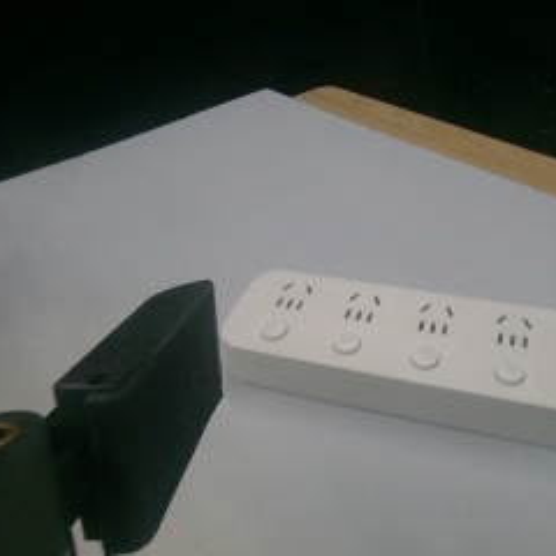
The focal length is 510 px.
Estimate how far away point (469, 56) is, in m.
1.615
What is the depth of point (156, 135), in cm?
56.9
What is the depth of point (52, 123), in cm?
69.1
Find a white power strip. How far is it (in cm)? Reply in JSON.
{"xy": [445, 360], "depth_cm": 25.6}
